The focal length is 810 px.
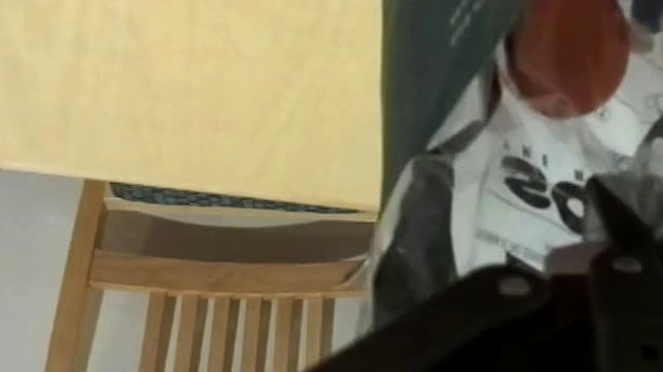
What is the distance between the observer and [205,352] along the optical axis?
1.33 metres

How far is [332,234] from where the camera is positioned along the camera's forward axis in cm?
139.0

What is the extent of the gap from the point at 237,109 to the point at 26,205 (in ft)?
3.35

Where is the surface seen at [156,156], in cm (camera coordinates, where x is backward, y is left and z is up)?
(-64.2, 12.6, 2.3)

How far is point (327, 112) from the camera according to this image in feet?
1.93

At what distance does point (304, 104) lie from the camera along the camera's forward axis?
58.3 cm

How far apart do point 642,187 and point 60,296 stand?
49.04 inches

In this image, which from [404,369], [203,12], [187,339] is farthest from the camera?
[187,339]

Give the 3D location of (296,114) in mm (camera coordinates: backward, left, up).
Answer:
(-593, 23, 51)

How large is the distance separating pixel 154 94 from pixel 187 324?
0.81 meters

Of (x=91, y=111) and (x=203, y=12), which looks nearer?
(x=203, y=12)

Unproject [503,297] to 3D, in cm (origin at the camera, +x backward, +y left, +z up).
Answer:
(-11.5, -2.5, -1.6)

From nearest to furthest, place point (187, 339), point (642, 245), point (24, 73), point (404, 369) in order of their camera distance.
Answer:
point (404, 369) → point (642, 245) → point (24, 73) → point (187, 339)

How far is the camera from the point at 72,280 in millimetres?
1311

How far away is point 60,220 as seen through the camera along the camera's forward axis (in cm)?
148.0

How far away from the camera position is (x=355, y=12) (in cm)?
50.8

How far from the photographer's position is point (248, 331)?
132.7 centimetres

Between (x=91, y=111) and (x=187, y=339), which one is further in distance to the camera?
(x=187, y=339)

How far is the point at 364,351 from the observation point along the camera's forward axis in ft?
0.35

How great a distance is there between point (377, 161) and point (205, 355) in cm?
78.3

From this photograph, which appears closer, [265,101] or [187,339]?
[265,101]

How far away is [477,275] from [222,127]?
0.50m

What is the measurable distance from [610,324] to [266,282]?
1.25 meters
